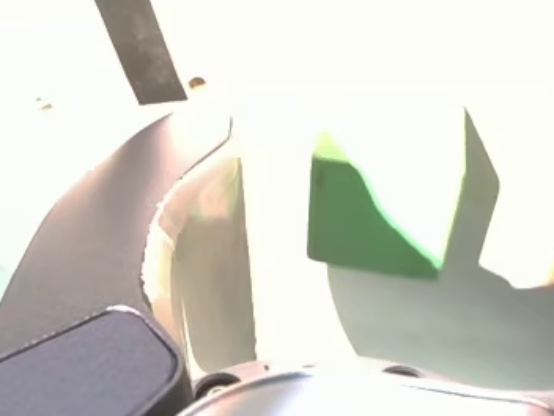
Measured from the camera, the farther of point <313, 267> and point <340, 66> is point <313, 267>.
The estimated depth of point <27, 226> from the camera is 27.5 cm.
Of point <16, 142> and point <332, 59>, the one farther from the camera is point <16, 142>.
